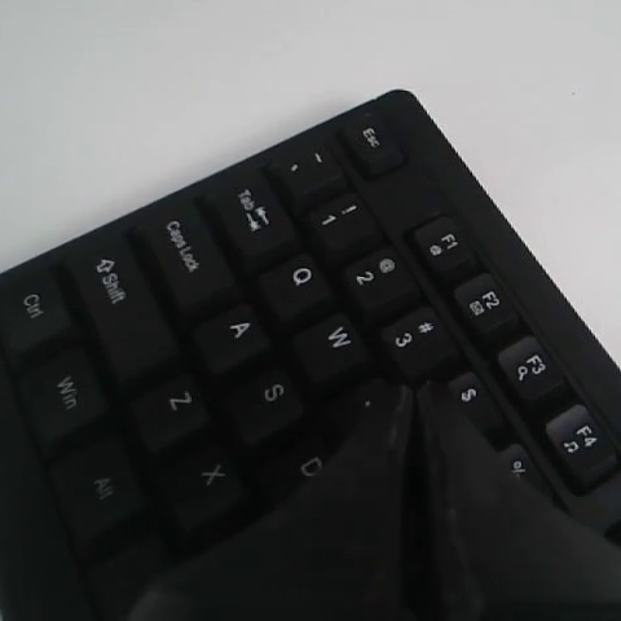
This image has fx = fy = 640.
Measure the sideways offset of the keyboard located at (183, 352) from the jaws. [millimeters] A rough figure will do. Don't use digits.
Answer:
left fifty-four millimetres
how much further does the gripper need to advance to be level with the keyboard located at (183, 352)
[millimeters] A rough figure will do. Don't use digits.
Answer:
thirty-six millimetres
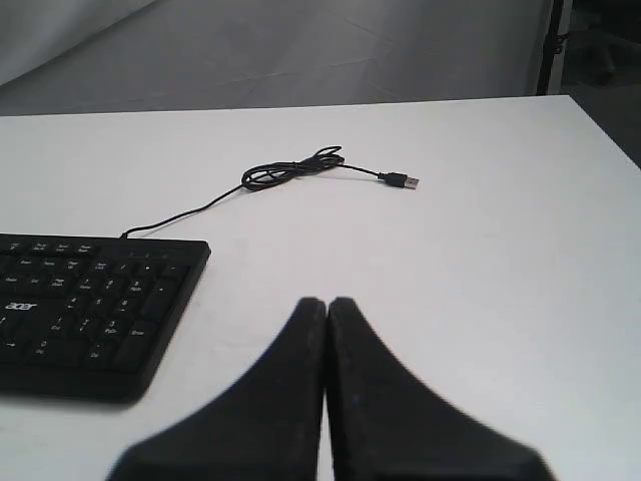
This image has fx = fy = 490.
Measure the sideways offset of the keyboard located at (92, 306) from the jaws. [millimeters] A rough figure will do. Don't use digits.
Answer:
left one hundred fifty-eight millimetres
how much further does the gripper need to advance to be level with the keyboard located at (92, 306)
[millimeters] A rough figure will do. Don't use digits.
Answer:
two hundred six millimetres
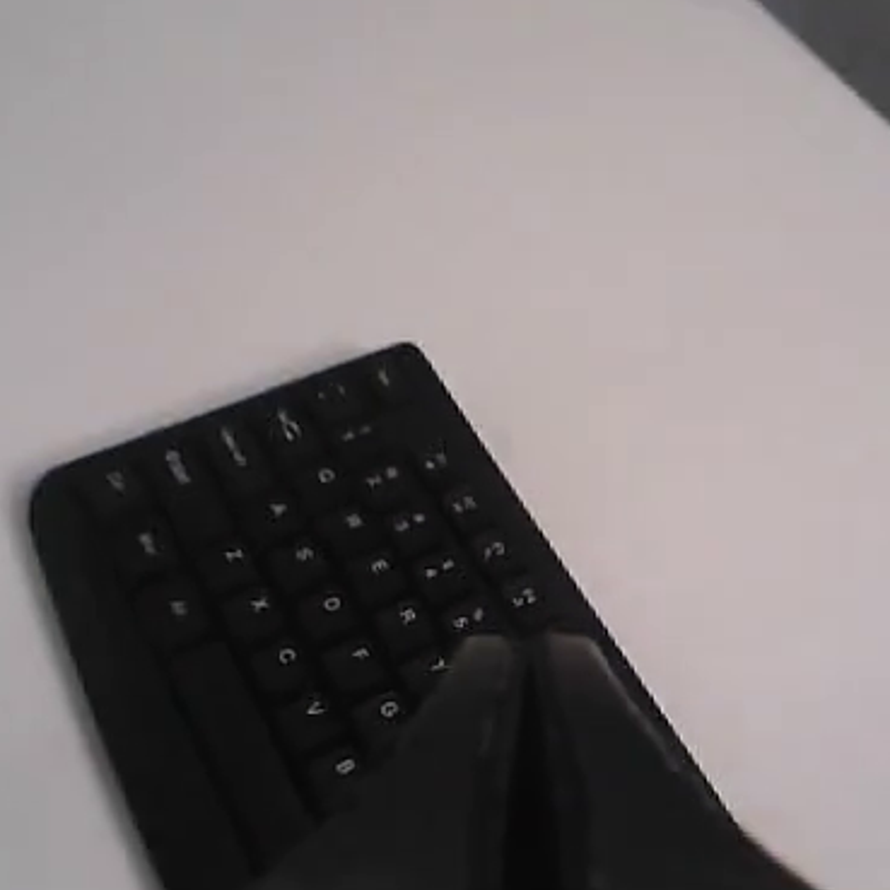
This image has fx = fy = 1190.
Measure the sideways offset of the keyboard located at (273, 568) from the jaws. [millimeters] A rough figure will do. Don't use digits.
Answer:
left seventy-two millimetres
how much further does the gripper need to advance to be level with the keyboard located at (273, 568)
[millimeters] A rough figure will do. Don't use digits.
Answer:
two hundred thirty-four millimetres
